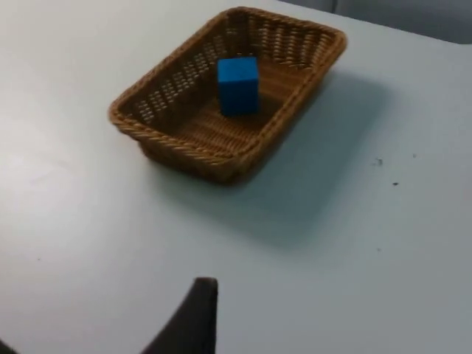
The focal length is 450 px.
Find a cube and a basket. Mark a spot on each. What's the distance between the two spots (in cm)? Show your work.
Cube: at (237, 84), depth ≈ 54.7 cm
Basket: at (188, 147), depth ≈ 46.5 cm
Offset in the image plane ≈ 9.9 cm
Depth offset = 54.7 - 46.5 = 8.2 cm
Straight-line distance = √(offset in the image plane² + depth offset²) = √(9.9² + 8.2²) = 12.9 cm
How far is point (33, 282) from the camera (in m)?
0.45
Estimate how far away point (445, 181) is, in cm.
50.1
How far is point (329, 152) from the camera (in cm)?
54.3
